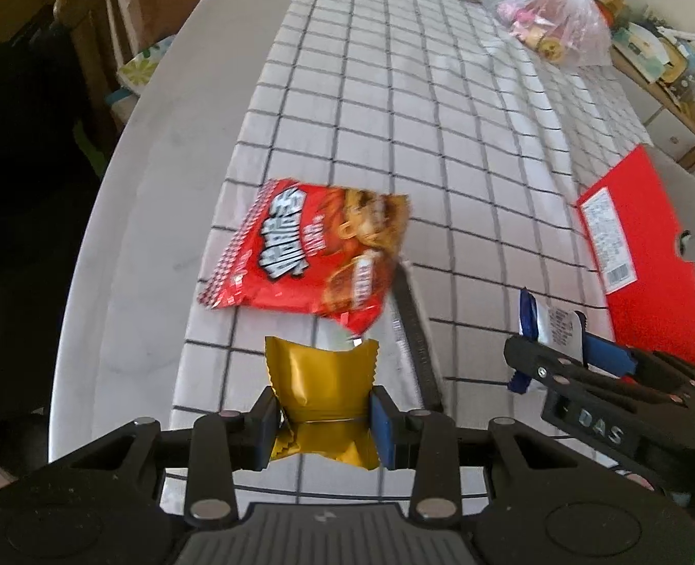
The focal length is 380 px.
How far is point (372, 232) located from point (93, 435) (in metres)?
0.191

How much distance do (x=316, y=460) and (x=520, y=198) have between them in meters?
0.283

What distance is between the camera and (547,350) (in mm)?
173

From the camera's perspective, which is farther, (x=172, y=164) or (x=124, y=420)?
(x=172, y=164)

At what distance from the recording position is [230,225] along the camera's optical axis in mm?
240

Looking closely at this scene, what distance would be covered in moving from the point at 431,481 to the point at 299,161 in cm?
25.0

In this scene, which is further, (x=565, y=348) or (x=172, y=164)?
(x=172, y=164)

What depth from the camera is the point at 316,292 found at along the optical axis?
0.191 metres

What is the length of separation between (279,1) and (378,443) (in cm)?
48.8

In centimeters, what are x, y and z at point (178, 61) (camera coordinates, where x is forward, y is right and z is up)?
(29.6, -15.5, 21.3)

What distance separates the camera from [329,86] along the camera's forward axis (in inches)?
12.61

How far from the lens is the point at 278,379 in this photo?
13.7cm

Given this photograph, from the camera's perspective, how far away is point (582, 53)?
0.479m

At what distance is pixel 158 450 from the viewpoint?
8.0 centimetres

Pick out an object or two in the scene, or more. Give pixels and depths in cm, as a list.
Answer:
- red box [646, 264]: 26.0 cm

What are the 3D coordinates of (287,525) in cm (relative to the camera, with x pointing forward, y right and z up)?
(5.3, -0.9, -3.9)

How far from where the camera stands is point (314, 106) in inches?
11.96

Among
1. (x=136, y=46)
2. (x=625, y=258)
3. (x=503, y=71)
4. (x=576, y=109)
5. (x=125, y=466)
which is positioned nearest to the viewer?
(x=125, y=466)
